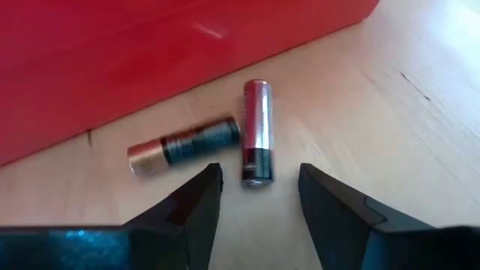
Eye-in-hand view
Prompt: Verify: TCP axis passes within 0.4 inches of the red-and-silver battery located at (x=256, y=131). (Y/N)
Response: N

